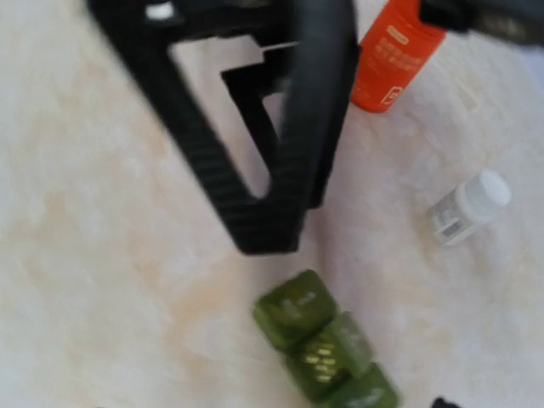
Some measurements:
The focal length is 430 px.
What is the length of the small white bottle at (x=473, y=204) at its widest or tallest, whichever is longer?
About 6.2 centimeters
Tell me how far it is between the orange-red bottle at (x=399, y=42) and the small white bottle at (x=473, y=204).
About 12.9 centimeters
